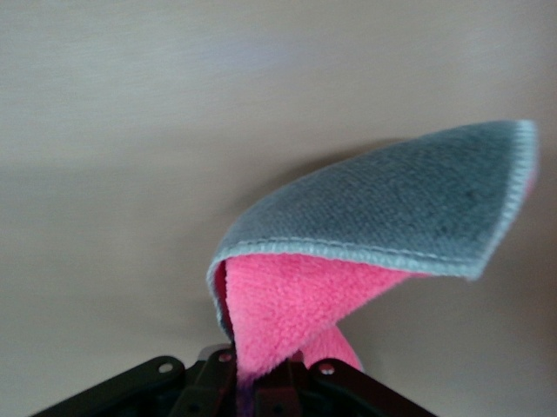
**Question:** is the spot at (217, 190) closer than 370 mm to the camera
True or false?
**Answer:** true

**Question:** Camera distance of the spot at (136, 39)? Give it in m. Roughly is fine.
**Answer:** Approximately 0.14 m.

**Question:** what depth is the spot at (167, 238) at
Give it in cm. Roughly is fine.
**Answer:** It's 17 cm away.

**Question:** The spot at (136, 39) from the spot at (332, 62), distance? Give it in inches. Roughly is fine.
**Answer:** Roughly 3 in in a straight line.

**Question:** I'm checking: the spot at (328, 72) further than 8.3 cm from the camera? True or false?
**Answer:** true

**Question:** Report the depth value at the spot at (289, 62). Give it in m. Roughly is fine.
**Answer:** The camera is 0.14 m from the spot at (289, 62).

